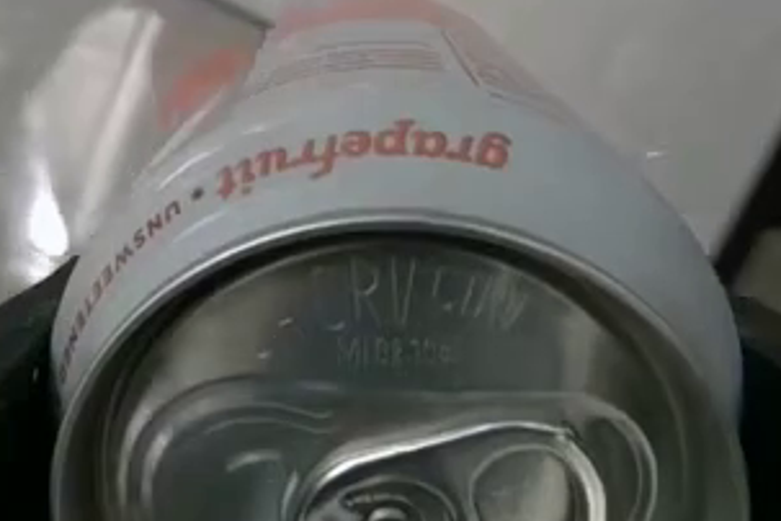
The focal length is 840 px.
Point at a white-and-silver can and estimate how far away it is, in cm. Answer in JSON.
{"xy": [395, 339], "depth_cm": 7.2}
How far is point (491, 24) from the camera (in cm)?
35.2
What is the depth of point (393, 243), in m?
0.070
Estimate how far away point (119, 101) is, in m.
0.330
